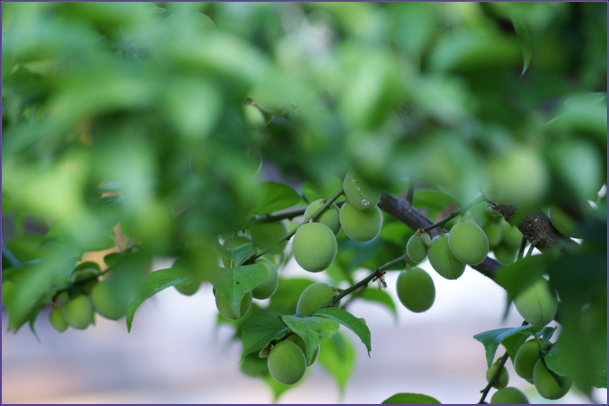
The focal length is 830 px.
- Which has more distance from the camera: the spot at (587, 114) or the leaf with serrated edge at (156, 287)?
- the leaf with serrated edge at (156, 287)
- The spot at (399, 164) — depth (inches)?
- 12.1 inches
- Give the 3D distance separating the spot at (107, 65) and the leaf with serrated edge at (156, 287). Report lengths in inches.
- 7.5 inches
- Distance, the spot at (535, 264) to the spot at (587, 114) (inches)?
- 2.5 inches
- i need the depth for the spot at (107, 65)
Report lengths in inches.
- 11.8 inches
